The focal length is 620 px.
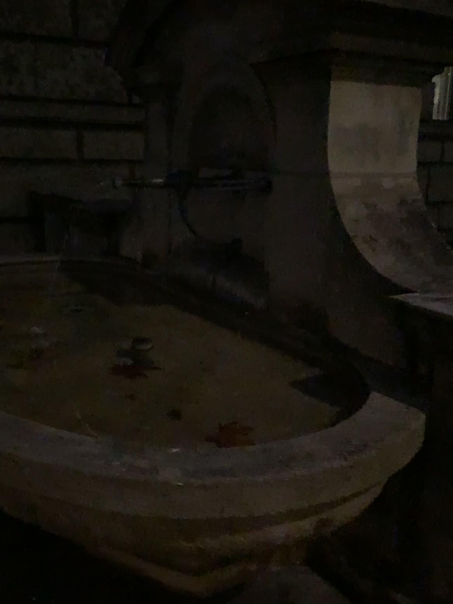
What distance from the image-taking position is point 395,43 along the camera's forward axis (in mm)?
1973

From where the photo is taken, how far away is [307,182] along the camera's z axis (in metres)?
2.14

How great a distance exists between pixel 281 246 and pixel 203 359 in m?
0.97

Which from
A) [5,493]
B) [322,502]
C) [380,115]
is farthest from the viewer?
[380,115]

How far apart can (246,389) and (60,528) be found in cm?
134

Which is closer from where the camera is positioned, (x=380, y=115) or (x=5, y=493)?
(x=5, y=493)

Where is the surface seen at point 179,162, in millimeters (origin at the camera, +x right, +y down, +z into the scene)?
(-229, -687, 3075)

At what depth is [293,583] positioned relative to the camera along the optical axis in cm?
210

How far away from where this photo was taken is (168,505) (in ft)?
4.14

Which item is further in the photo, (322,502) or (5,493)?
(5,493)

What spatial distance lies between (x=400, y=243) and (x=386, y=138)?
390mm

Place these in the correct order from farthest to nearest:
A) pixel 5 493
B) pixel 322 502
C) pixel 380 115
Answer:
1. pixel 380 115
2. pixel 5 493
3. pixel 322 502

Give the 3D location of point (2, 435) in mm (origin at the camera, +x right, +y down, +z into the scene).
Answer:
(-517, 308, 1417)

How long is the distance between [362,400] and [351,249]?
0.48m

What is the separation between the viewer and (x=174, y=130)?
10.0 ft

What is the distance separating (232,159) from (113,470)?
1.78 m

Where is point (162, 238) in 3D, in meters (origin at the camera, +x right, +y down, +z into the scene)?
(-0.34, -0.34, 3.35)

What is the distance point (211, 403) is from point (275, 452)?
1681 millimetres

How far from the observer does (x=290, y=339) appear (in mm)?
2333

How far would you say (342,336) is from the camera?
2.07m

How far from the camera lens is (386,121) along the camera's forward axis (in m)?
2.17

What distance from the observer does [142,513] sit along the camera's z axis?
1.29 metres
